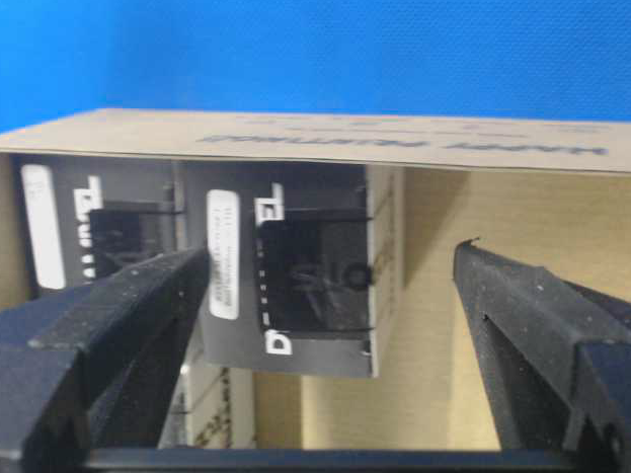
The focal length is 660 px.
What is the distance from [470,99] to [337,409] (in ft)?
0.390

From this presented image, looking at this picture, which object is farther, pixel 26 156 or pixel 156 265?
pixel 26 156

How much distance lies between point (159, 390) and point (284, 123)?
0.091m

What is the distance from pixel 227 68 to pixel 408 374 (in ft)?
0.390

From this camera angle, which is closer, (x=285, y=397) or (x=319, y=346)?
(x=319, y=346)

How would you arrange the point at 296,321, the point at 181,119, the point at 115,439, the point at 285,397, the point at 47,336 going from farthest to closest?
the point at 285,397
the point at 181,119
the point at 296,321
the point at 115,439
the point at 47,336

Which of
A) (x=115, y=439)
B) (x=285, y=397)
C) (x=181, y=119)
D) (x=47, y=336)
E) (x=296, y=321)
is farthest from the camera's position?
(x=285, y=397)

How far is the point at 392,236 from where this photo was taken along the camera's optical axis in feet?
0.614

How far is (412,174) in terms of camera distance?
0.670 feet

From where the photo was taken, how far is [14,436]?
7.8 centimetres

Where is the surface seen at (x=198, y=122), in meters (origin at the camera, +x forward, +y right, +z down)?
(0.193, -0.034, -0.034)

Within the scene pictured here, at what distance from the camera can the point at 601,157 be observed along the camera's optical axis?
5.38 inches

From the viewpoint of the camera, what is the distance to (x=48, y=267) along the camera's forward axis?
182 mm

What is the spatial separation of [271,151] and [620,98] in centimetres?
10.4

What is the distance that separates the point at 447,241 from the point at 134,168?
0.325ft

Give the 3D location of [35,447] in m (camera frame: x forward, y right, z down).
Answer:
(0.079, -0.034, 0.025)

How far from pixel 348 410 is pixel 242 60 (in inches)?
5.02

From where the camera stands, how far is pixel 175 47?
211 millimetres

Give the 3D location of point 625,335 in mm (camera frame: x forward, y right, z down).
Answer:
(94, 44, 14)

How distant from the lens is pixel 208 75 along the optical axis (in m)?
0.211

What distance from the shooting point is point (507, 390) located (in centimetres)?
13.0

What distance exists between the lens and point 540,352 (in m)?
0.110

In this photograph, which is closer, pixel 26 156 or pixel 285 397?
pixel 26 156
